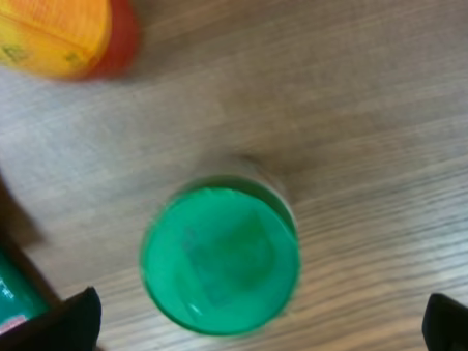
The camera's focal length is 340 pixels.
Prompt: State the lateral offset of the round container @ (220,254) with respect to the gripper tips. [cm]
Response: left: 1.5 cm

